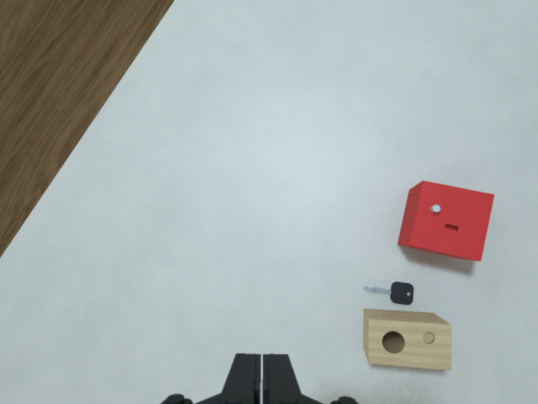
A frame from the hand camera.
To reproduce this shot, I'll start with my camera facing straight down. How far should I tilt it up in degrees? 11 deg
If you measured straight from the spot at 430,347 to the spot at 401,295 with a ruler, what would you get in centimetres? 7.1 centimeters
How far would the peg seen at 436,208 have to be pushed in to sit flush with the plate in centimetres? 0.9 centimeters
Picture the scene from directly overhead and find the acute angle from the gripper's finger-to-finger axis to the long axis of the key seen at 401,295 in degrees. 6 deg
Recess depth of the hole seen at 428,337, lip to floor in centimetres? 0.5 centimeters
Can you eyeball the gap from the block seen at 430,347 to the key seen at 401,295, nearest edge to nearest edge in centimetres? 0.7 centimeters
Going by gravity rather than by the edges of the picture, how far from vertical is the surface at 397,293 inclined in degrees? 90 deg
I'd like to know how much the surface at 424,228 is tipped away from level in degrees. 0 deg
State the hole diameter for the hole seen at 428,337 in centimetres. 1.1 centimeters
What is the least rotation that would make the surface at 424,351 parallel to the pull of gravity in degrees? 90 deg
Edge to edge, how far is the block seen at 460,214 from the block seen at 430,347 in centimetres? 6.4 centimeters
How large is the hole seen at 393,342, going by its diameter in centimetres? 2.1 centimeters
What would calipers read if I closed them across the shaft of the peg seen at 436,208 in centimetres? 0.7 centimeters
